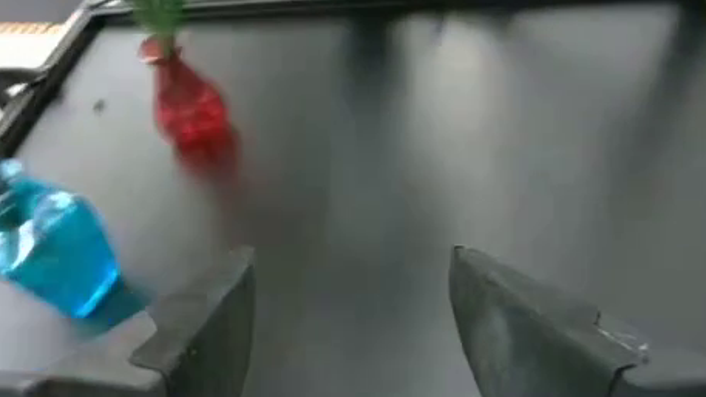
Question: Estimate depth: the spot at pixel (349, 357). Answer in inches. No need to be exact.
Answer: 13 in.

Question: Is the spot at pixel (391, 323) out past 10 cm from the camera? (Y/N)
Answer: Y.

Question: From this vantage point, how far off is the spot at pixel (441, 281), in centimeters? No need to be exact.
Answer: 36 cm.

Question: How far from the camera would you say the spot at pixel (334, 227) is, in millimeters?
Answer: 398 mm.

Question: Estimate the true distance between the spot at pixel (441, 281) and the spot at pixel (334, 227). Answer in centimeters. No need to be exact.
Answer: 9 cm.

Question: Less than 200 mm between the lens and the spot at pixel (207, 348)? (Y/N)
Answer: Y.

